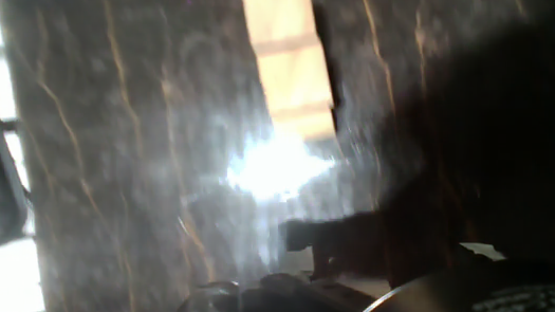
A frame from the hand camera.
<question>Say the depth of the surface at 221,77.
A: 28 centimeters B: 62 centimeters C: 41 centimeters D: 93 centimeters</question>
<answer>A</answer>
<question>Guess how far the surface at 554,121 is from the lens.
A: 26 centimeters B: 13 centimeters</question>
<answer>A</answer>
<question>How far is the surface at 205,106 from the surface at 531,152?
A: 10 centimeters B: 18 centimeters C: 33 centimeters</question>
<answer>B</answer>
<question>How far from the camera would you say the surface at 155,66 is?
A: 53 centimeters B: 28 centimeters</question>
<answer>B</answer>
